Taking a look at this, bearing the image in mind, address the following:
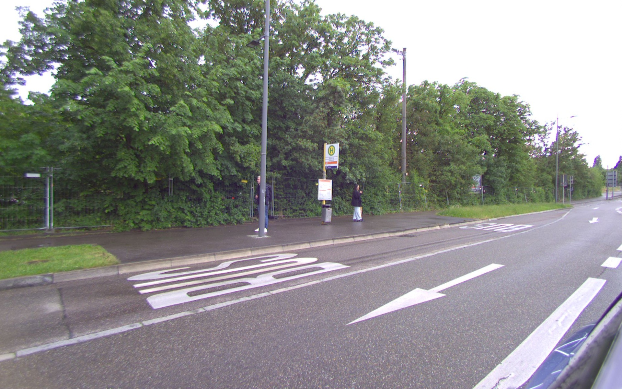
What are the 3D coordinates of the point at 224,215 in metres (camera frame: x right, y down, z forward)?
(-3.37, 0.99, 13.23)

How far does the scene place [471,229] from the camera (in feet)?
44.6

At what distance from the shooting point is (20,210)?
9.83 meters

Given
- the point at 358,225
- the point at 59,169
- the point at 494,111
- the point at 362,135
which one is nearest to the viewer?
the point at 59,169

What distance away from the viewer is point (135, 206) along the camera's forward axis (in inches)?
436

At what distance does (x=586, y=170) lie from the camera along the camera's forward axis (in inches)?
2234

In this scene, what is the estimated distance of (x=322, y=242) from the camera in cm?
981

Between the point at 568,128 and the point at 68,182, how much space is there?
2632 inches

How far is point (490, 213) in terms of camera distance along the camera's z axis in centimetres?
1942

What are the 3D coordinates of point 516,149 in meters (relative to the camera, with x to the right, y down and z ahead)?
(23.18, -4.42, 35.55)

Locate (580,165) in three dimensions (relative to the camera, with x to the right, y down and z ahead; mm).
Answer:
(48658, -4263, 57272)

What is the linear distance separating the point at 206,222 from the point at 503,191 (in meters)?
31.8

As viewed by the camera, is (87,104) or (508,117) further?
(508,117)

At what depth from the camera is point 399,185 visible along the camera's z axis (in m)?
22.0

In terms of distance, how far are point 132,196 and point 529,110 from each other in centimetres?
4063

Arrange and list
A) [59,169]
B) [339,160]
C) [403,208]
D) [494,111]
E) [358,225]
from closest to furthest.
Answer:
[59,169], [358,225], [339,160], [403,208], [494,111]

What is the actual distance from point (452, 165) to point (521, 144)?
2006cm

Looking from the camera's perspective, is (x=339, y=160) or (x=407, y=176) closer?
(x=339, y=160)

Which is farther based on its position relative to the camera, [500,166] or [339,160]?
[500,166]

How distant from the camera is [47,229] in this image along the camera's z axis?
31.2 ft

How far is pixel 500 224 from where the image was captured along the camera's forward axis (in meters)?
16.1

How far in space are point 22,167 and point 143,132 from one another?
11.5 feet

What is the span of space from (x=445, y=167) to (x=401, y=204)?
7.11 meters
